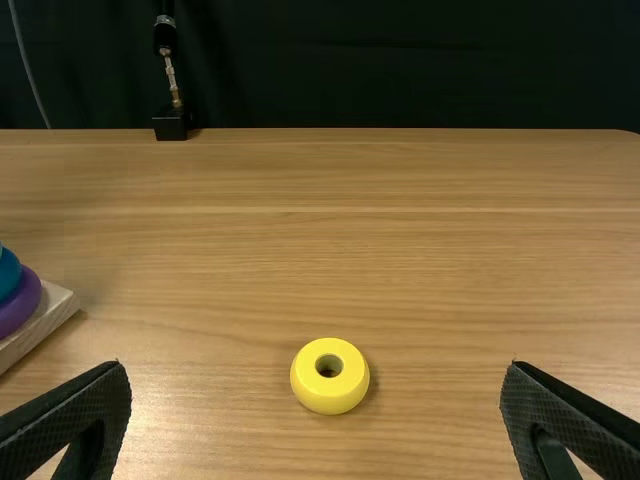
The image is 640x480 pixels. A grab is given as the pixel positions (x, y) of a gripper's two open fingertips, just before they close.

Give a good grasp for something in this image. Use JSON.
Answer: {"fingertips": [[274, 381], [384, 385]]}

